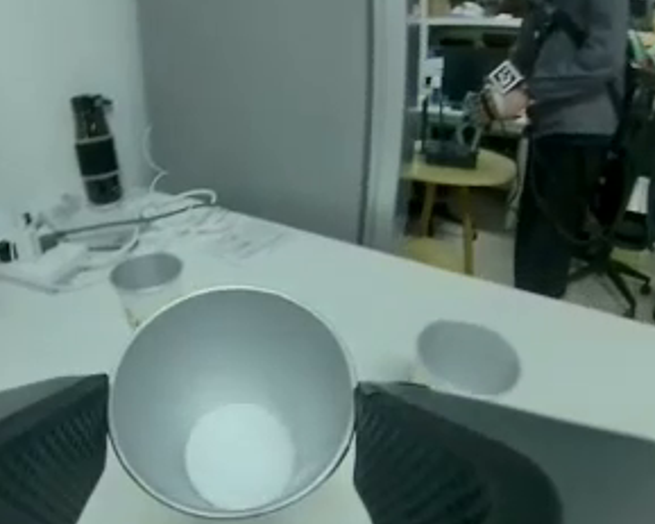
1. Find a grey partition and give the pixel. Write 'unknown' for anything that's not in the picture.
261,30
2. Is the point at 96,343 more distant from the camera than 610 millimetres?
no
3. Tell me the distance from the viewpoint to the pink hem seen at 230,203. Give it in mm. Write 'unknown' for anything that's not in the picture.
unknown
